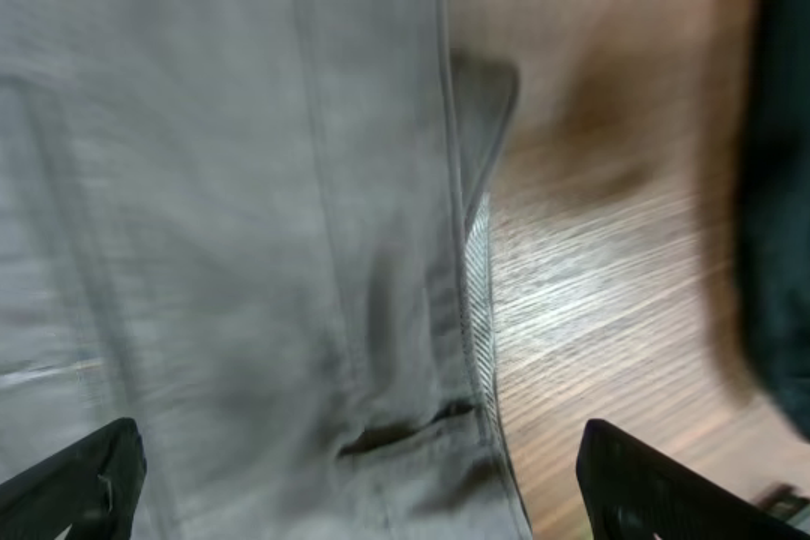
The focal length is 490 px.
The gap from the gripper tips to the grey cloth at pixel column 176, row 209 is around 0.096 m.
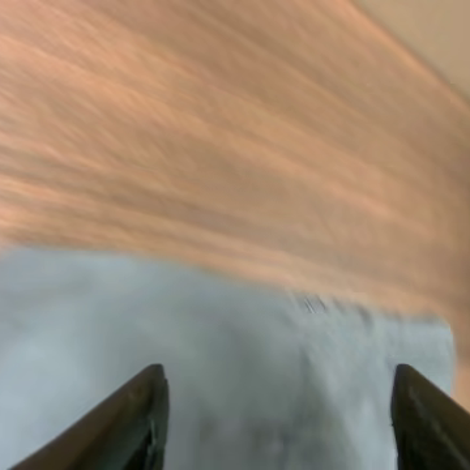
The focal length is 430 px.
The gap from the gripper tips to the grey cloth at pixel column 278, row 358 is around 0.174 m.
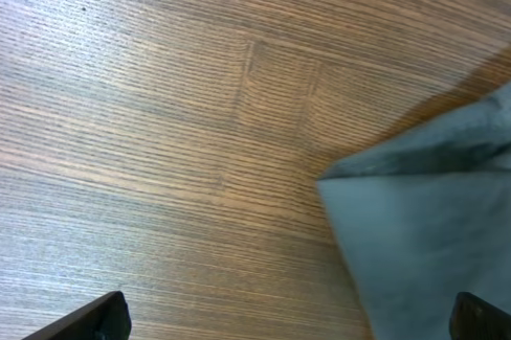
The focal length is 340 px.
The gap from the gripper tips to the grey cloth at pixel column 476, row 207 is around 0.173 m.
